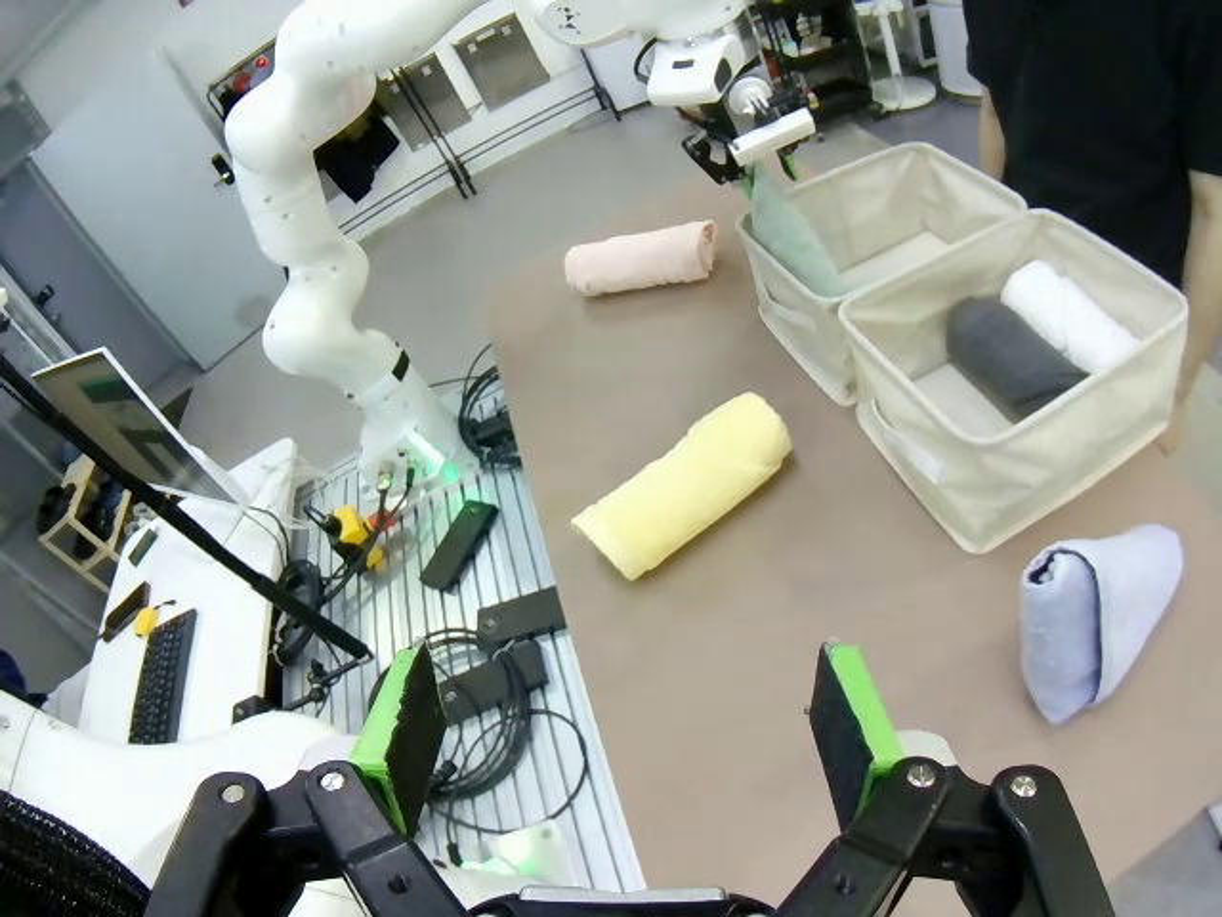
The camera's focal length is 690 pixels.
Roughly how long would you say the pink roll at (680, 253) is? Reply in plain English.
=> I'd say 21.7 cm.
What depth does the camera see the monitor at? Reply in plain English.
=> It's roughly 92.6 cm from the lens.
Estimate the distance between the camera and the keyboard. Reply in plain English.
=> I'd estimate 98.3 cm.
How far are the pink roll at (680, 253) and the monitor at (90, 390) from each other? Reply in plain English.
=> ~98.2 cm
